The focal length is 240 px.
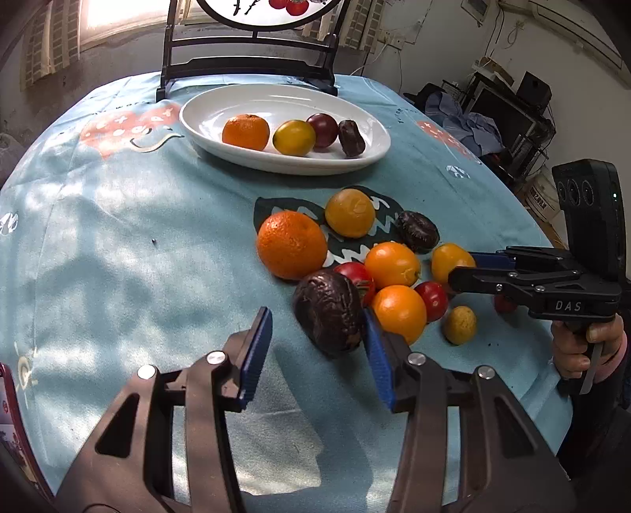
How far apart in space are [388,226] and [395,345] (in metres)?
0.15

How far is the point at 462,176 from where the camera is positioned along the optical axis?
0.30 metres

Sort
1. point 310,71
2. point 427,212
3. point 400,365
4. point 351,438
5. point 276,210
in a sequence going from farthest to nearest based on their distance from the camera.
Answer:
point 310,71 > point 427,212 > point 276,210 > point 351,438 > point 400,365

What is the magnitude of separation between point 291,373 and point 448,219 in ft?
0.77

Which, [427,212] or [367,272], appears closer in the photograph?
[367,272]

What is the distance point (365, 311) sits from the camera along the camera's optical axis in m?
0.11

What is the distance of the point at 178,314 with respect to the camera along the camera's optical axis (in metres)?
0.12

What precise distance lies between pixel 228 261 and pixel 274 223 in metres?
0.04

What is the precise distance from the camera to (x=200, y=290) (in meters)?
0.13

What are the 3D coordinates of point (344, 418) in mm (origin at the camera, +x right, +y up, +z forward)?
(16, -91, 108)

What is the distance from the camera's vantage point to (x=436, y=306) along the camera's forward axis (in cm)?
14.2

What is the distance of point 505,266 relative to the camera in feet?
0.53

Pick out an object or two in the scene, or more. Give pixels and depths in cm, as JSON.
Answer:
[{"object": "dark wrinkled fruit", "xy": [328, 312], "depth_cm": 10.7}]

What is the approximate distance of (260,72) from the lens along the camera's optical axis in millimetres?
393

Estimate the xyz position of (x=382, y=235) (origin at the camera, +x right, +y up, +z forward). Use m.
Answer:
(0.058, 0.013, 0.207)

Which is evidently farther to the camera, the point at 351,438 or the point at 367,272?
the point at 367,272

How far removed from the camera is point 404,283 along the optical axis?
5.65 inches

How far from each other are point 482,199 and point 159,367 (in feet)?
1.34
